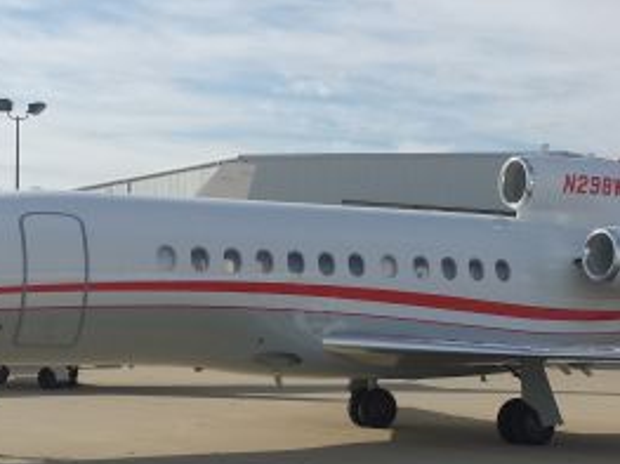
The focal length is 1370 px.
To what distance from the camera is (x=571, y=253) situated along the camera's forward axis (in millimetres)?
20868

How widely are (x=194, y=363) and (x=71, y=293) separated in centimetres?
229

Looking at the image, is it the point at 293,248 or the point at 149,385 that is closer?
the point at 293,248

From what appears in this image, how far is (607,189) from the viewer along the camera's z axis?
21.4 m

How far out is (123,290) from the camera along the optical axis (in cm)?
1671

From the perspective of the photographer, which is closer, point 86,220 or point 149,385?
point 86,220

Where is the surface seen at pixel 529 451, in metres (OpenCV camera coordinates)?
(2.85, 2.85, 17.67)

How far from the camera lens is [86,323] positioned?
16518 millimetres

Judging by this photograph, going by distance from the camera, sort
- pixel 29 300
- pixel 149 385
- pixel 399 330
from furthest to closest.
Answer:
pixel 149 385 > pixel 399 330 > pixel 29 300

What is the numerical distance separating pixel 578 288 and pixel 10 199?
29.1 ft

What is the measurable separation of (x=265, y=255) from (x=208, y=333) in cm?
131

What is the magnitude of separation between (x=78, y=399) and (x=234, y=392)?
412 centimetres

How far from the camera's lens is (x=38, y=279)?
52.8ft

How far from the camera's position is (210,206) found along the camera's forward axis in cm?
1822

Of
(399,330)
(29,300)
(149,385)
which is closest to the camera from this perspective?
(29,300)

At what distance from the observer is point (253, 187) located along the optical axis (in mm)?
51305

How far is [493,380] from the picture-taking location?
39.9m

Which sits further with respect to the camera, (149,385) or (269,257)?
(149,385)

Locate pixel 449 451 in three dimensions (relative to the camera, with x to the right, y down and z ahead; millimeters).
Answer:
(1781, 2809, 17415)

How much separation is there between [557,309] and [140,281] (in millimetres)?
6980

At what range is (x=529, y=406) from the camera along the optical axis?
18354 mm

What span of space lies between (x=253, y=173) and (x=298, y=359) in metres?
32.0

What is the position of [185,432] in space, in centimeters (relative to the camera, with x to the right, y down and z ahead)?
(-178, 285, 1940)
